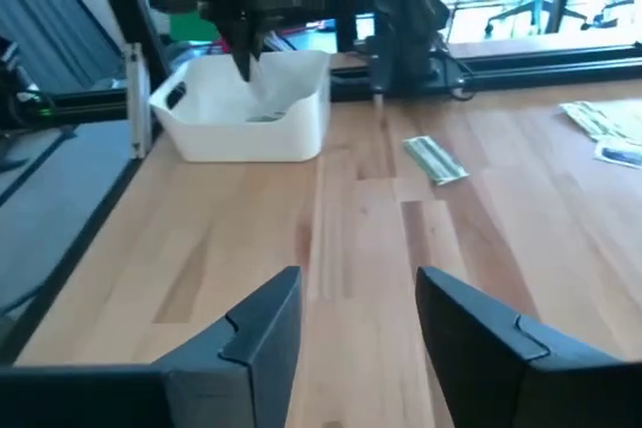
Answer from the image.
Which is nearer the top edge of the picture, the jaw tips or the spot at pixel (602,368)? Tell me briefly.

The jaw tips are closer to the top edge than the spot at pixel (602,368).

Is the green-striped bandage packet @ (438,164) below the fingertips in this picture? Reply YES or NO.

NO.

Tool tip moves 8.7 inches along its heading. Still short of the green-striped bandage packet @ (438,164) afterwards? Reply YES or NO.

YES

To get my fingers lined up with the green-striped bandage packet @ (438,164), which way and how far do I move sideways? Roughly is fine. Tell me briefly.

Looks like 4 inches to the right.

